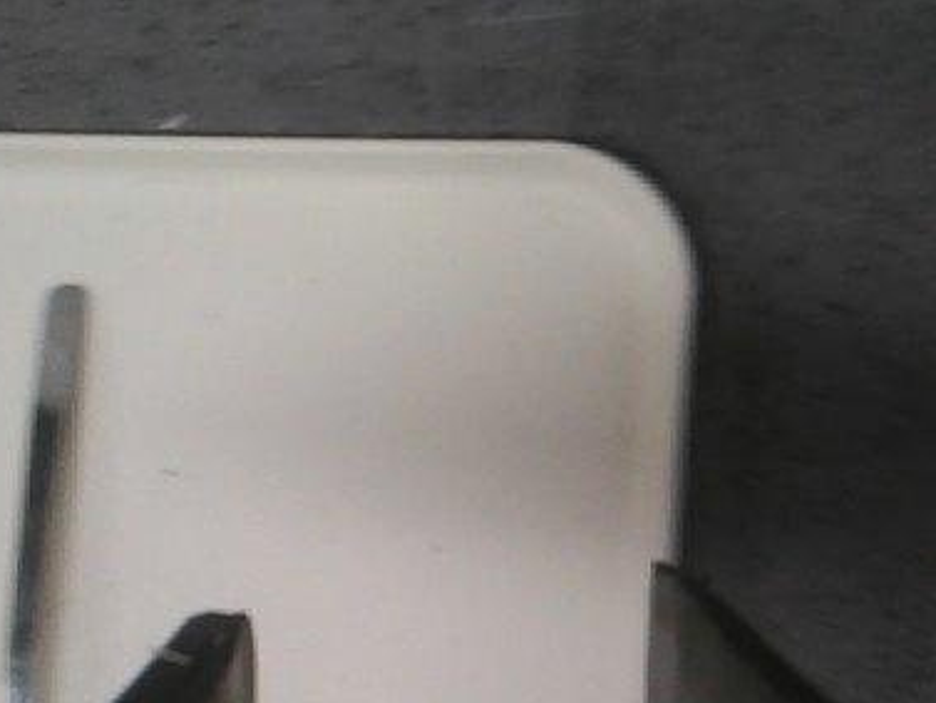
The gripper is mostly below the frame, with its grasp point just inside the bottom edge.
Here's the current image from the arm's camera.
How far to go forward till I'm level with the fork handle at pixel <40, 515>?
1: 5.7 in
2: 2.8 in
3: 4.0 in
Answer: 1: 5.7 in
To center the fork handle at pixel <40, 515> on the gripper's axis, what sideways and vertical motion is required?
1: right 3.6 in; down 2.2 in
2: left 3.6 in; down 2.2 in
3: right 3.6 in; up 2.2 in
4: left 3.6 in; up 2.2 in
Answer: 2: left 3.6 in; down 2.2 in
